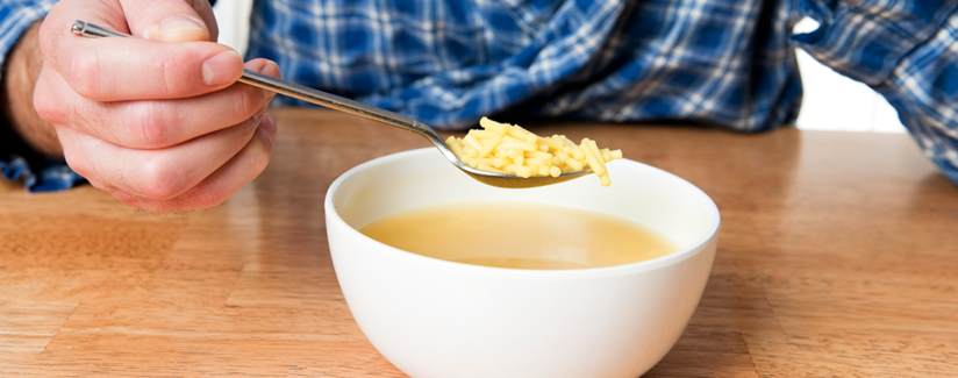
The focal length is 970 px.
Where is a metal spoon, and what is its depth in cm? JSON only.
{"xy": [371, 114], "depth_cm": 37.6}
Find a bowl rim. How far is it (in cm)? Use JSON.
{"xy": [519, 272], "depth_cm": 30.5}
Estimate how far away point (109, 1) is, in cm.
39.7
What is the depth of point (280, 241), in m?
0.472
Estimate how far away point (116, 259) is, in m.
0.443
